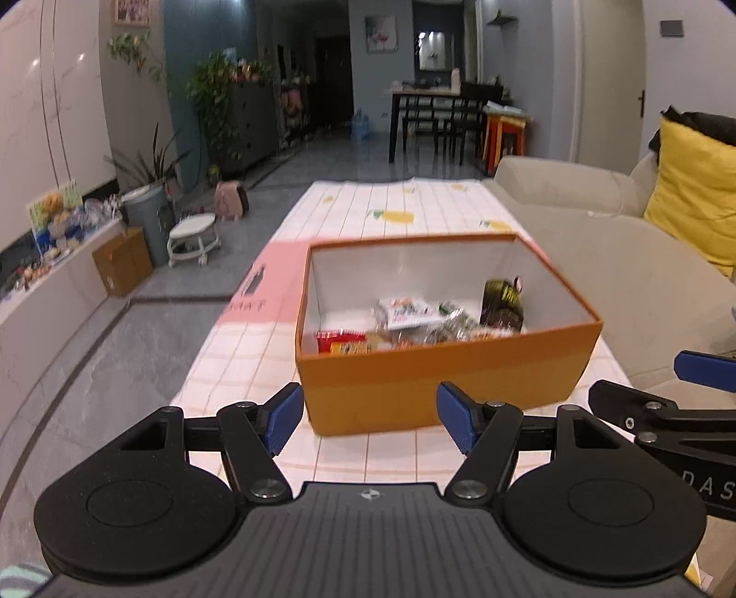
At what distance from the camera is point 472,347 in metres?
0.27

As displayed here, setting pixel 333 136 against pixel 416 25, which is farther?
pixel 333 136

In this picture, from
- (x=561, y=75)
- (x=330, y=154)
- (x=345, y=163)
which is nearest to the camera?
(x=561, y=75)

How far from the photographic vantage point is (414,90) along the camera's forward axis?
275.5 centimetres

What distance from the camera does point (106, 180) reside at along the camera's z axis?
1458 millimetres

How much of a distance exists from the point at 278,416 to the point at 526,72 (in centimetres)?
323.2

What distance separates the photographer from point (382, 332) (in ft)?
1.22

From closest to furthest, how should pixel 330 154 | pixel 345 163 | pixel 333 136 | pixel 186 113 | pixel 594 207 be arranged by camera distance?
pixel 594 207 → pixel 186 113 → pixel 345 163 → pixel 330 154 → pixel 333 136

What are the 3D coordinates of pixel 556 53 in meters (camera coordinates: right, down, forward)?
(1.325, -1.797, 1.657)

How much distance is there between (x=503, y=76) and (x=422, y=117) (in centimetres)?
120.8

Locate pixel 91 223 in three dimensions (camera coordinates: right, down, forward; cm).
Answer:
(-140.3, -42.4, 127.3)

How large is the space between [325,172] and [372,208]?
226.9 cm

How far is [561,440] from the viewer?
72mm

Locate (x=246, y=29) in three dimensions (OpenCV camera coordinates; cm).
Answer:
(-142.9, -322.0, 280.6)

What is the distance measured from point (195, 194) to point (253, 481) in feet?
9.69

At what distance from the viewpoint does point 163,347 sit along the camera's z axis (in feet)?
3.37

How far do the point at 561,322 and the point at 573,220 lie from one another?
0.60 m

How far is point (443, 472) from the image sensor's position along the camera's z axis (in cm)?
28.6

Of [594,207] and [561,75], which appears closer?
[594,207]

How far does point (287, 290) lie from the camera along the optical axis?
1.786 feet

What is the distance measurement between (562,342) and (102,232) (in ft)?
5.96

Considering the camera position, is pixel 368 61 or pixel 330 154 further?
pixel 368 61

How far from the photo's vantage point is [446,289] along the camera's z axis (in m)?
0.48
